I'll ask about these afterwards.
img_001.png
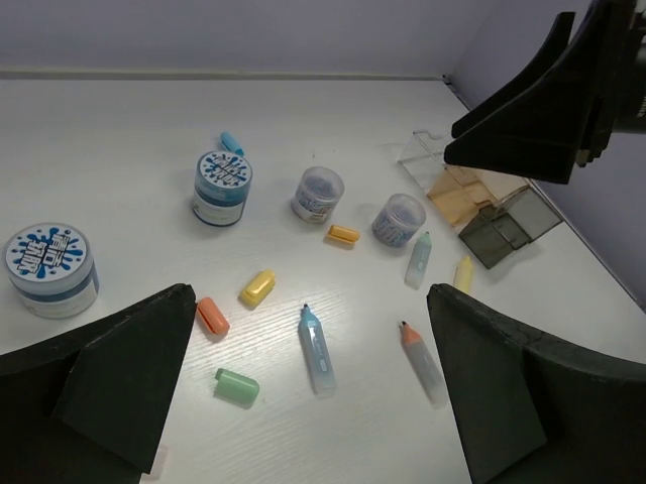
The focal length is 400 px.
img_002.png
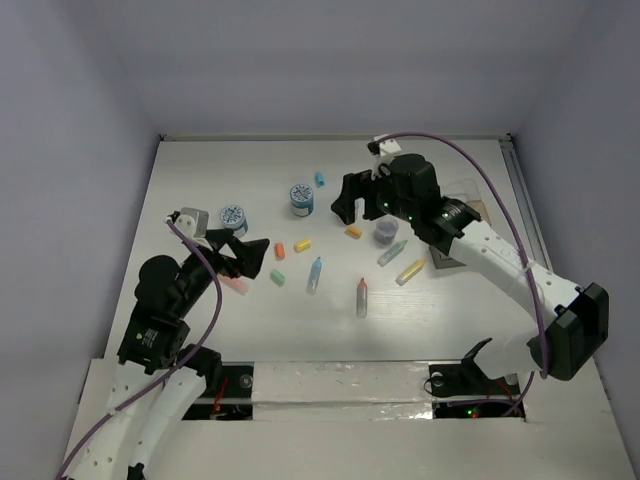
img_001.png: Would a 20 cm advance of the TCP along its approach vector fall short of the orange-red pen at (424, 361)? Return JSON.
{"value": false}
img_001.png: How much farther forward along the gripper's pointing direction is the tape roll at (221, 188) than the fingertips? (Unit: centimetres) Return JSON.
{"value_cm": 24.4}
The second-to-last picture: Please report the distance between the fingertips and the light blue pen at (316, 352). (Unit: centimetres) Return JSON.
{"value_cm": 29.2}
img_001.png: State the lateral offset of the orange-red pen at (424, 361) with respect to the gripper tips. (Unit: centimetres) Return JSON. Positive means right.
{"right_cm": 12.2}
